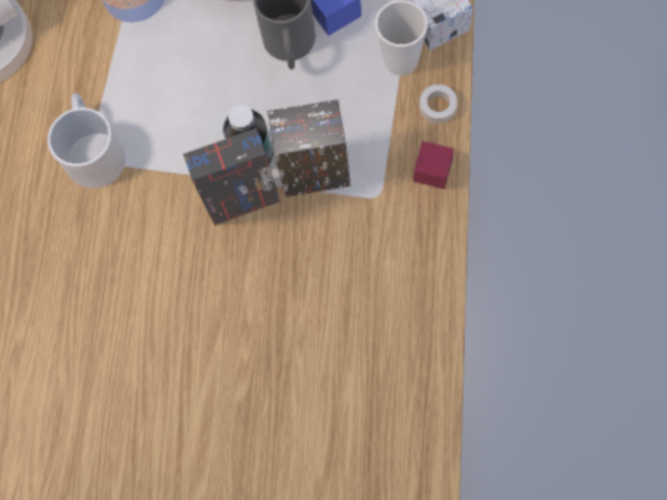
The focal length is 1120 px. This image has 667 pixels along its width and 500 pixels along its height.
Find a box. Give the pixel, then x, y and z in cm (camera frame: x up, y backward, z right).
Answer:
(310,148), at (12.3, -136.3, -2.8)

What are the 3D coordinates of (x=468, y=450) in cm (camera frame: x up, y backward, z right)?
(-35.3, -199.8, 23.9)

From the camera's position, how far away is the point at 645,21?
2.219m

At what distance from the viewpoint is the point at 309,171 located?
4.706ft

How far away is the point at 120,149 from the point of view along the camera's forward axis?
1509mm

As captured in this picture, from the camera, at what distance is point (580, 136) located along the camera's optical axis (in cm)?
215.5

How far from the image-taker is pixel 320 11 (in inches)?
60.20

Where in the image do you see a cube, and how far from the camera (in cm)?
(433,164), 146.8 cm

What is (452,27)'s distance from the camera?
1530 millimetres

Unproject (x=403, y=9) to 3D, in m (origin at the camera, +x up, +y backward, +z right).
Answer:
(0.321, -1.481, 0.093)

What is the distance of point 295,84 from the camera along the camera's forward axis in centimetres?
155.9

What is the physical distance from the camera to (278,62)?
1.570 m
